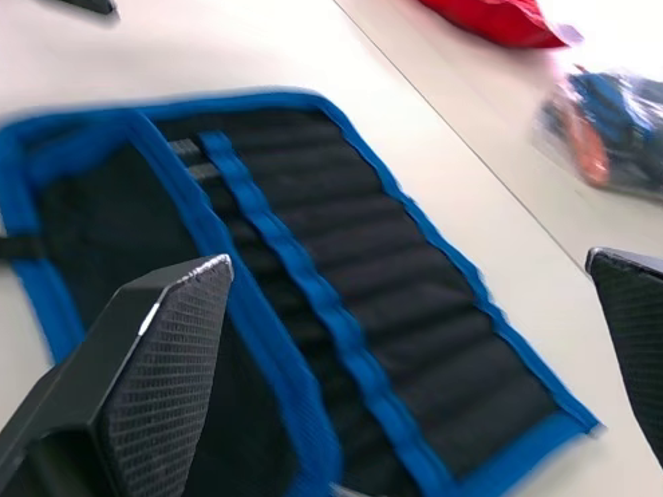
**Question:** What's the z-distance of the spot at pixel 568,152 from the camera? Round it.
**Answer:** 36 cm

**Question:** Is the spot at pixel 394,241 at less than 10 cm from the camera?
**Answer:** no

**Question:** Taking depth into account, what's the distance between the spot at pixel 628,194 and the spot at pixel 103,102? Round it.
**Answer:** 34 cm

